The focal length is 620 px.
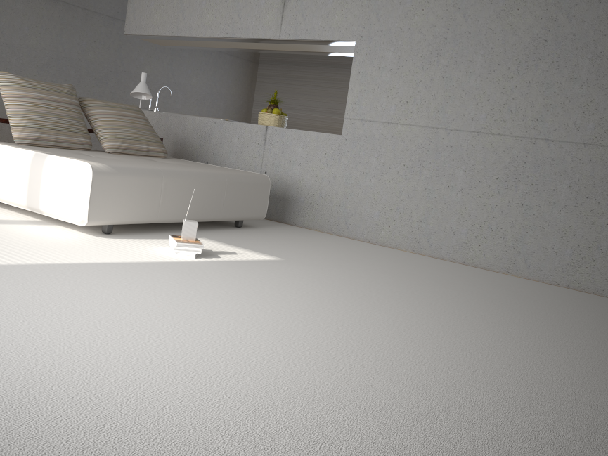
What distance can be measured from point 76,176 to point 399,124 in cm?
307

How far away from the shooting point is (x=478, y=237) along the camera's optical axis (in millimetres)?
5571

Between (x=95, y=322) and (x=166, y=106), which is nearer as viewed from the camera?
(x=95, y=322)

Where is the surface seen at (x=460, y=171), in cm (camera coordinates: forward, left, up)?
(563, -141, 51)

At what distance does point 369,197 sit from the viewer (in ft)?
20.1

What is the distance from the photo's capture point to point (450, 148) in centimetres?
567

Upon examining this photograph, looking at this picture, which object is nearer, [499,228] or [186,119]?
[499,228]

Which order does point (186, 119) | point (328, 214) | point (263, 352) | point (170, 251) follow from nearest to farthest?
1. point (263, 352)
2. point (170, 251)
3. point (328, 214)
4. point (186, 119)

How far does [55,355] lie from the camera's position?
2157mm

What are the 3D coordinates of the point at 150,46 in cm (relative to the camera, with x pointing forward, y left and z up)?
(947, 240, 284)

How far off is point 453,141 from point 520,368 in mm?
3178

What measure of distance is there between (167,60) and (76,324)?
8060mm

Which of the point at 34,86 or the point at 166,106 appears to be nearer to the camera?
the point at 34,86

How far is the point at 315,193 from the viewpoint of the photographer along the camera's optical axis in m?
6.45

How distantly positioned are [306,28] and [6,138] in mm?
4192

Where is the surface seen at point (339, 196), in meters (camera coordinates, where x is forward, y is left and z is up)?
(6.30, -0.36, 0.32)

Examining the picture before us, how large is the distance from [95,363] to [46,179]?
269cm

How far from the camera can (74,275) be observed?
3254mm

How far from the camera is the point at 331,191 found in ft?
20.8

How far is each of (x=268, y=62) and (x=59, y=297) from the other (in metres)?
9.54

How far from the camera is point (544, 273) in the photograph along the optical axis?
529cm

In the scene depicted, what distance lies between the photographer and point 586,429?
2245 mm

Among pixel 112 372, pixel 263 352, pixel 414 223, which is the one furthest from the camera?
pixel 414 223
